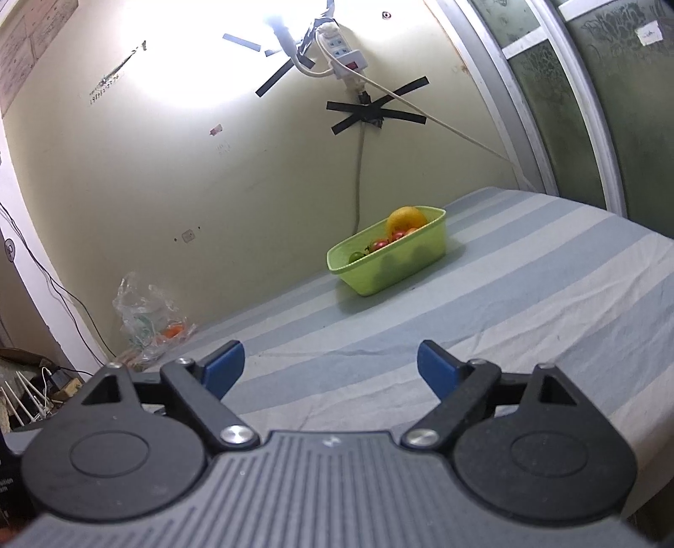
Please tell me the depth of the plastic bag at (147, 316) as seen from the camera.
From where the picture was taken, the plastic bag at (147, 316) is about 72.6 centimetres away.
Give me the depth of the point at (468, 236).
From the lens, the point at (468, 236) is about 41.9 centimetres away.
How far is the point at (554, 436) from me, looking through this camera?
From the viewpoint of this photo, the point at (554, 436) is 4.6 centimetres away.
